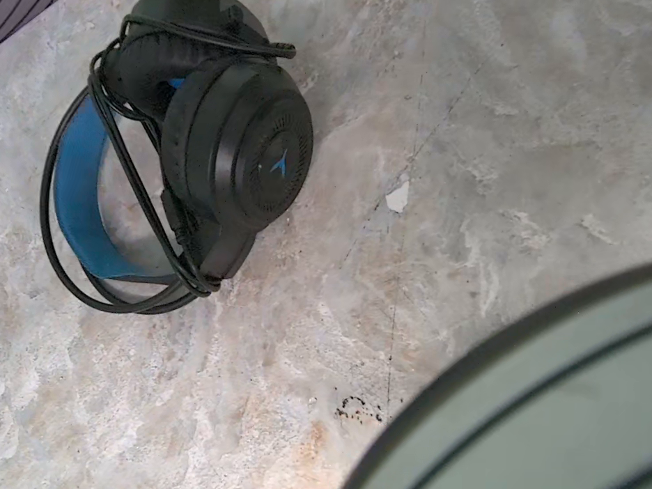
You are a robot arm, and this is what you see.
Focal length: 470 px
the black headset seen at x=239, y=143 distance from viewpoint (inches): 11
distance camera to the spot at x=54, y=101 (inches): 17
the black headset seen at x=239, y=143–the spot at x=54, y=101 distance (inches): 10
